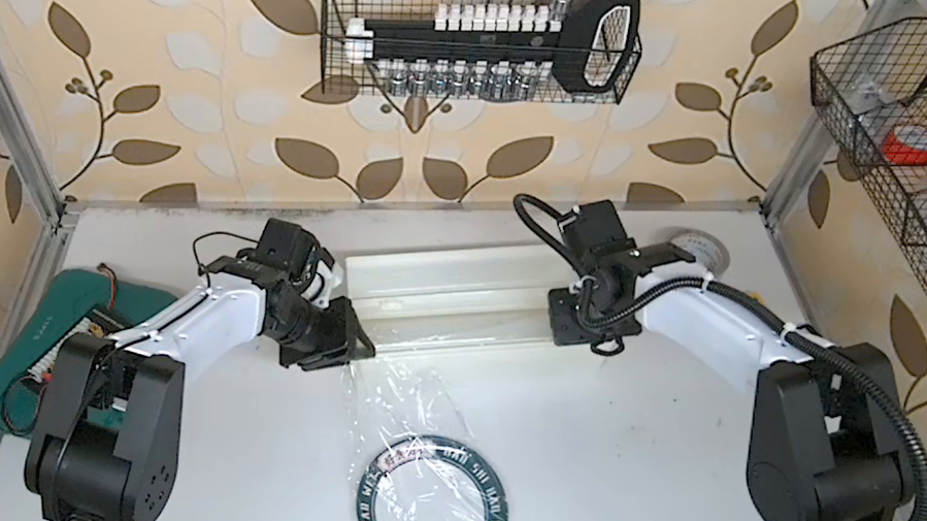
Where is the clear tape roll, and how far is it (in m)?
(705, 251), 1.138 m
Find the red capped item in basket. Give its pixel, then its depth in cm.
(903, 143), 82.2 cm
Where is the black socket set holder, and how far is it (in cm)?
(585, 42), 85.5 cm
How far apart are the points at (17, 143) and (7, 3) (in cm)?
22.3
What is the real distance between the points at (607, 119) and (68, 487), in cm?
91.7
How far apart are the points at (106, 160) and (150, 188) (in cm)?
8.6
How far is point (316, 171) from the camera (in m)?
1.209
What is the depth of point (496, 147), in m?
1.179
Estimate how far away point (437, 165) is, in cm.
120.1
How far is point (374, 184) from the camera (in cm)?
123.7
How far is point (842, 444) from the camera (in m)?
0.577
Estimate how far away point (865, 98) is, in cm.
88.2
